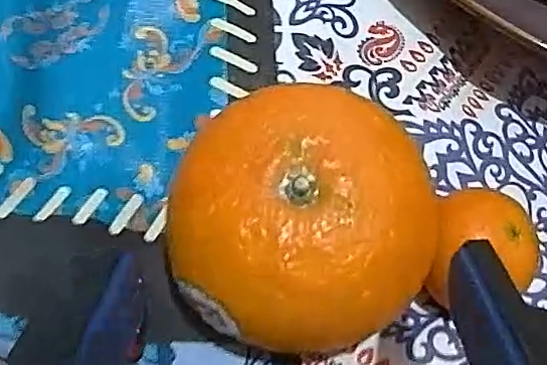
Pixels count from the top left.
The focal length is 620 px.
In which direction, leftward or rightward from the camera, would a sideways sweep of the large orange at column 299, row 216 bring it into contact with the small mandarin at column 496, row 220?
rightward
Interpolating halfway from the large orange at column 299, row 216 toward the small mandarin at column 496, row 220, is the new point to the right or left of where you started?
right
